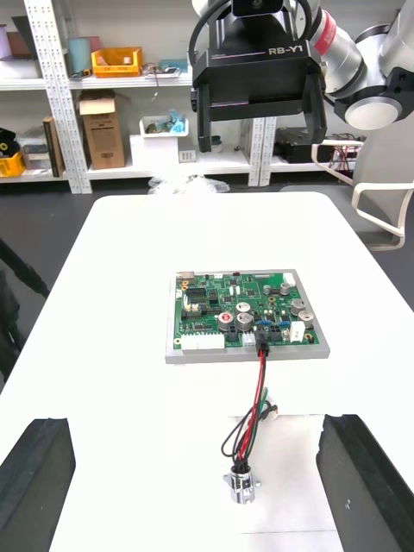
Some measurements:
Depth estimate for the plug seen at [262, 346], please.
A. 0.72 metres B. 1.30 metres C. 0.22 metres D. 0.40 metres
D
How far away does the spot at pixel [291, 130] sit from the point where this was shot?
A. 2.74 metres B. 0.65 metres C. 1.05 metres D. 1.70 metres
A
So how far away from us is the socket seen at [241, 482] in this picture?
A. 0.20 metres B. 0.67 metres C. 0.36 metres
C
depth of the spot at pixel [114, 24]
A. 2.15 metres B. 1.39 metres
A
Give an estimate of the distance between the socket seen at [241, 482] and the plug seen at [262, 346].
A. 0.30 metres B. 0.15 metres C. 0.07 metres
B
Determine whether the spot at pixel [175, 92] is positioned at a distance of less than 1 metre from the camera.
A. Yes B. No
B
